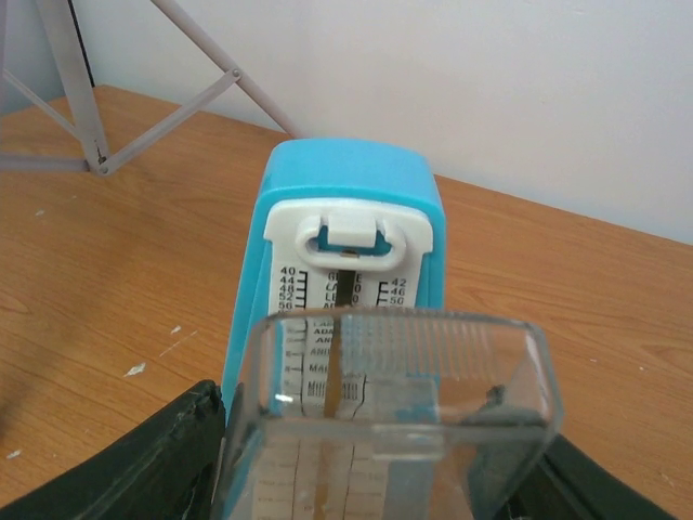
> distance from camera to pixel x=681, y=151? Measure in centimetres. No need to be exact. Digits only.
42
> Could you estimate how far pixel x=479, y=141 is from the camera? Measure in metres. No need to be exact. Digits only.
0.49
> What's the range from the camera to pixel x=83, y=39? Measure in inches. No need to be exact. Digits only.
25
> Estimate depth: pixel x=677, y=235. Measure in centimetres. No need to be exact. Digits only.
46
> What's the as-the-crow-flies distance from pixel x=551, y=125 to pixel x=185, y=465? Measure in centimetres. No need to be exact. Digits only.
49
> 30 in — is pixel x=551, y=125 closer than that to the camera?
Yes
